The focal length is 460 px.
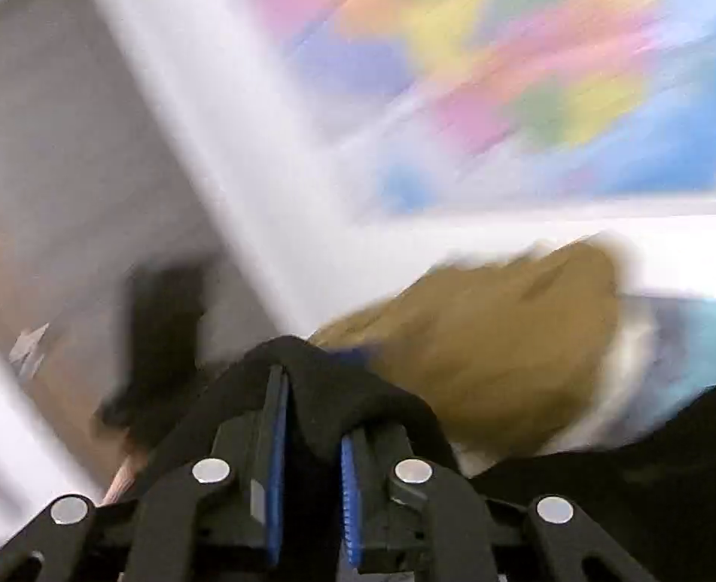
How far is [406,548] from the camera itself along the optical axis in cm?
6.4

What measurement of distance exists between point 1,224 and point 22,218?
0.277 ft

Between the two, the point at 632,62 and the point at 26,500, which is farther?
the point at 26,500

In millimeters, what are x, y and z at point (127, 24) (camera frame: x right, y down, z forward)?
(-812, -964, 1329)

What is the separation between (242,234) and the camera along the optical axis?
1.597 meters

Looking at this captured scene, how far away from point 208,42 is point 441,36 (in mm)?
701

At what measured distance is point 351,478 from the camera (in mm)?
79

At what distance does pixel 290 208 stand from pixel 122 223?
745 mm

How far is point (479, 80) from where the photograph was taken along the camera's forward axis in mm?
441

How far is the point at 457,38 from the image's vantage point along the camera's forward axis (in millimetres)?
426

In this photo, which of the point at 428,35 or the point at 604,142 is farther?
the point at 428,35

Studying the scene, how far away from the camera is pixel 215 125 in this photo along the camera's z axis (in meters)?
1.194

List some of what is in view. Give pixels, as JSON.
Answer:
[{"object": "black coat", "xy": [305, 421]}]

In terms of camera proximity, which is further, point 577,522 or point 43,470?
point 43,470

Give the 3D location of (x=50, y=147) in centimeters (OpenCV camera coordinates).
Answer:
(-107.1, -49.7, 131.8)

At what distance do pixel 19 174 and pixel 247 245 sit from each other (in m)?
0.889

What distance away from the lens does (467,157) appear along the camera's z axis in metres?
0.532

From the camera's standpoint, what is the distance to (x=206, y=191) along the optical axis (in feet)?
5.169
